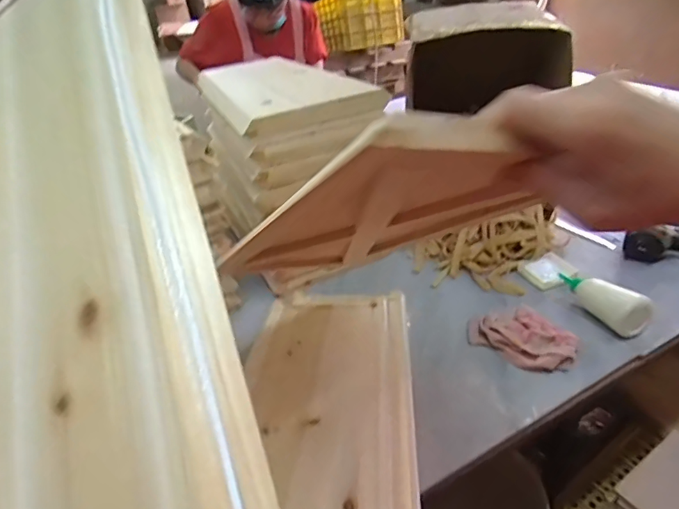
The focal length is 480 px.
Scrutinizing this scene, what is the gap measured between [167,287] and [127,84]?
11.6 centimetres

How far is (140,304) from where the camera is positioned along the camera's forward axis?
19.7 cm

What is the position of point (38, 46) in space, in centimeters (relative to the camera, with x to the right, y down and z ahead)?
(-17.7, -12.2, 28.3)

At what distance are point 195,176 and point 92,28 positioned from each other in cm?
44.4

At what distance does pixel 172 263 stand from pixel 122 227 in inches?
1.21

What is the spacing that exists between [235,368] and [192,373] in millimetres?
16

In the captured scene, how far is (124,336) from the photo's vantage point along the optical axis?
197 millimetres

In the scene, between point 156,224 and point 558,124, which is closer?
point 156,224

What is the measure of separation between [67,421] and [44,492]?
0.093ft

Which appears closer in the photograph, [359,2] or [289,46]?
[289,46]

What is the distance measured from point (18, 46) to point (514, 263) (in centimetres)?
77.1

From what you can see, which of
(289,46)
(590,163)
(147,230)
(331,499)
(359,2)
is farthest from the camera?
(359,2)

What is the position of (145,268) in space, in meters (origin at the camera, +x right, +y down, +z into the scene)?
(-0.081, 0.006, 0.202)

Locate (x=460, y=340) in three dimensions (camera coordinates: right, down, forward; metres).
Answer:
(0.183, 0.131, 0.733)

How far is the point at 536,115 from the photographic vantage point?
0.840 ft

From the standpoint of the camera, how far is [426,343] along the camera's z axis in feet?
2.466

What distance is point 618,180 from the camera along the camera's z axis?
0.817 feet

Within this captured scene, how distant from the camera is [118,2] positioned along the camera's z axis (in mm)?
273

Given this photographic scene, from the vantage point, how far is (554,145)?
25.8cm

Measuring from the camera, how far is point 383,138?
238 millimetres

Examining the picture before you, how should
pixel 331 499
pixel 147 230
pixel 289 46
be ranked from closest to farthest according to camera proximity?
1. pixel 147 230
2. pixel 331 499
3. pixel 289 46

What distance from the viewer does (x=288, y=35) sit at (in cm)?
156.3

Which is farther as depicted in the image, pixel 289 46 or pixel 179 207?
pixel 289 46
